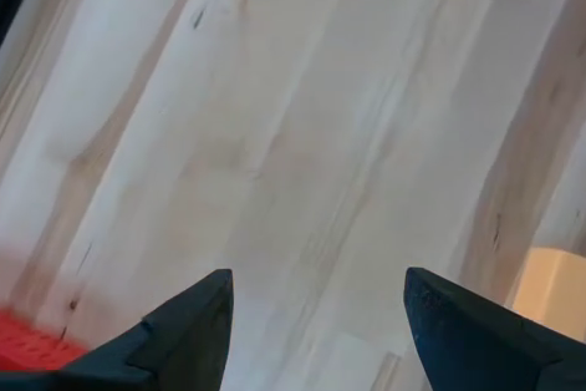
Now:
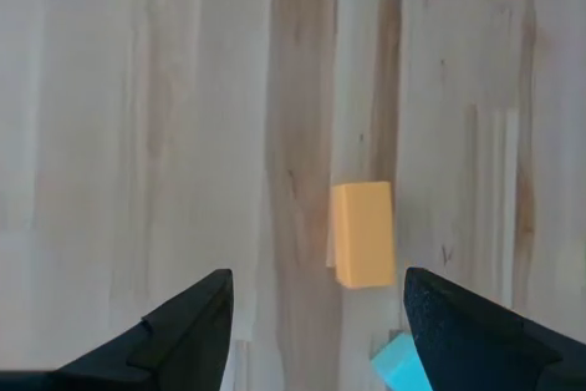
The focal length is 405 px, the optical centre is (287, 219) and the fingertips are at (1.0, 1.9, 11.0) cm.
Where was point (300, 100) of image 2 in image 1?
[533, 155]
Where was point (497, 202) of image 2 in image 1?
out of view
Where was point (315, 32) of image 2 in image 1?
[571, 99]
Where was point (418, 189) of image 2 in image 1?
out of view
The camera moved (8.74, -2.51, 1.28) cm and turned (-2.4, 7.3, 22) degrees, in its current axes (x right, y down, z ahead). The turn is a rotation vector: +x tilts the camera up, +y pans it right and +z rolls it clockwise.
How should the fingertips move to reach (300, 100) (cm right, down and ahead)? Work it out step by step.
Match in image 1: (533, 155)
Lens distortion: small
Corrected for the turn = (533, 155) rotated by (2.4, -7.3, -22) degrees = (429, 68)
Shift in x = 429 - 300 = 129 px
Pixels from centre = 429 - 287 = 142 px
Depth = (focal length * move right - pixels from centre * move ahead) / shift = (405 * 8.74 - 142 * 1.28) / 129 = (3539.7 - 181.76) / 129 = 3357.94 / 129 = 26.0 cm
Right of the camera = (x - centre x) * depth / focal length = (300 - 287) * 26.0 / 405 = 0.8 cm
Down from the camera = (y - centre y) * depth / focal length = (100 - 219) * 26.0 / 405 = -7.6 cm
From the fingertips = (right, down, depth) - fingertips = (0.8, -7.6, 26.0) - (1.0, 1.9, 11.0) = (-0.2, -9.5, 15.0) cm
Between the fingers? no
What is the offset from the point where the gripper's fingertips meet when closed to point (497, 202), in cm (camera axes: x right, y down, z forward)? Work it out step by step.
Match in image 1: out of view, so can't triangulate
Depth ≈ 27.4 cm
Right of the camera = (x - centre x) * depth / focal length = (497 - 287) * 27.4 / 405 = 14.2 cm
Down from the camera = (y - centre y) * depth / focal length = (202 - 219) * 27.4 / 405 = -1.2 cm
From the fingertips = (right, down, depth) - fingertips = (14.2, -1.2, 27.4) - (1.0, 1.9, 11.0) = (13.2, -3.1, 16.4) cm
Between the fingers? no
